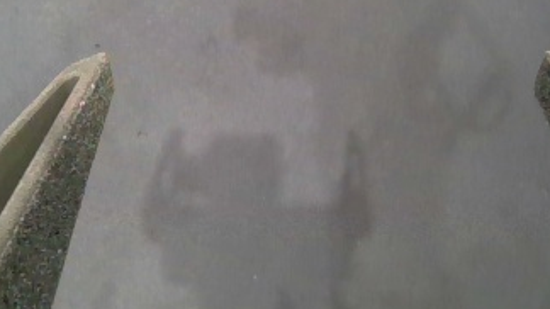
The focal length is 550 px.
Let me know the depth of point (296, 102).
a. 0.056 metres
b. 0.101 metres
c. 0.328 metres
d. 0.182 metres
c.
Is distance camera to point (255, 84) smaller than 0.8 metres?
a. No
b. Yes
b.
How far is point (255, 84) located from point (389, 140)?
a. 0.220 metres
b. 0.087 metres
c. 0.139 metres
b.
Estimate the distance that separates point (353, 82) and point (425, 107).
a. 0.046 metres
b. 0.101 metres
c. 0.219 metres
a.
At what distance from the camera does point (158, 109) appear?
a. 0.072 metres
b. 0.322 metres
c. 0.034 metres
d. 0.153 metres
b.
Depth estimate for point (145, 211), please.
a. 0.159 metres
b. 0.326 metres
b.
